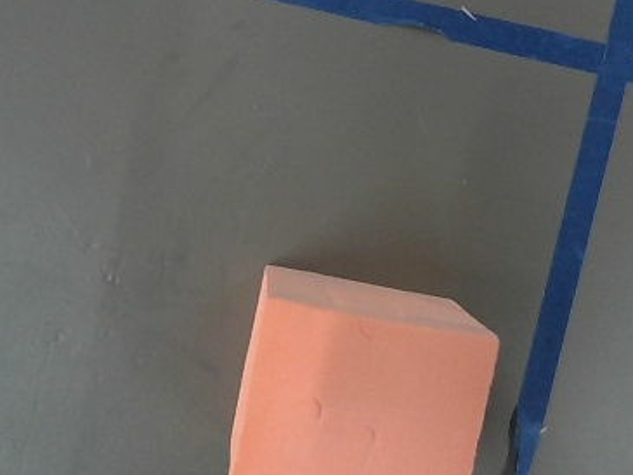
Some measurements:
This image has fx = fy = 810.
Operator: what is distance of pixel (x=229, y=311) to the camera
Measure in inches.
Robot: 10.2 in.
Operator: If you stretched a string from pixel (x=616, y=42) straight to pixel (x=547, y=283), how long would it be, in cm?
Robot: 7.9 cm.
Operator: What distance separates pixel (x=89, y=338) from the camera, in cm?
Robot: 25.9 cm.
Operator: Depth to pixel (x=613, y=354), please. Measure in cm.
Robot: 26.7 cm.
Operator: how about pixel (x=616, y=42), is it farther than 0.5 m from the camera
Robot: No.
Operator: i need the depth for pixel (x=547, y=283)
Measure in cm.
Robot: 26.3 cm.
